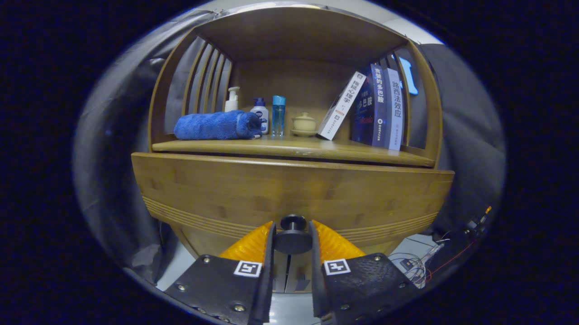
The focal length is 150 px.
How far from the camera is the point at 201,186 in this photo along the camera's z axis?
0.501ft

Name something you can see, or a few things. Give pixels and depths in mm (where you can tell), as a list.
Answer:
- closed wooden drawer [289, 194]
- tabletop [289, 148]: 179 mm

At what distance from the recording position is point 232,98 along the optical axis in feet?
1.318

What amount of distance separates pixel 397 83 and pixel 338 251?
0.417m

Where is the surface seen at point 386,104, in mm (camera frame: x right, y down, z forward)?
(234, -184, 280)

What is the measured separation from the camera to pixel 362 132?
379 millimetres

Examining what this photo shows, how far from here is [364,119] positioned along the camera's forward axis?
360 millimetres

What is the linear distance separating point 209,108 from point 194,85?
0.114 m

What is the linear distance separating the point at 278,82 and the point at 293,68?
0.300 ft

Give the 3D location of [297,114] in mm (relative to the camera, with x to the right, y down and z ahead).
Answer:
(17, -224, 499)

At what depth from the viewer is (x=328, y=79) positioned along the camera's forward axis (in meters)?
0.455

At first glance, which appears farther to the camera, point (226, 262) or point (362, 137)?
point (362, 137)

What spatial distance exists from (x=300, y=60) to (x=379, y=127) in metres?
0.435

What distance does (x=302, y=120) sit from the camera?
405 millimetres

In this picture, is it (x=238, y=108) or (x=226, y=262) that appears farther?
(x=238, y=108)

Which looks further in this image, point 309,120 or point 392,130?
point 309,120

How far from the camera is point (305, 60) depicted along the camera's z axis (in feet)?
1.407

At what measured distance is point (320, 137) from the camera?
0.388 metres
